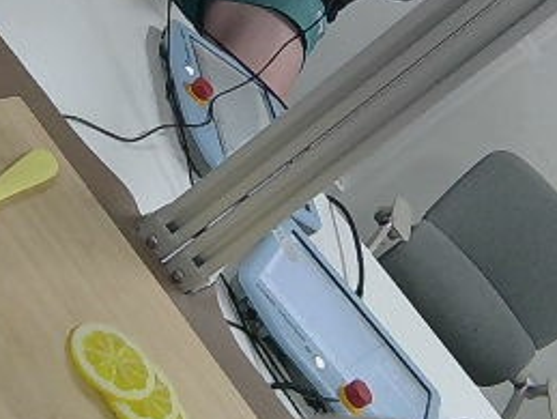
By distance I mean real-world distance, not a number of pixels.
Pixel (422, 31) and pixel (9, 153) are 11 inches apart.
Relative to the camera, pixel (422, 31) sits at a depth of 26 inches.
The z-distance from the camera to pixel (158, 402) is 24 inches.
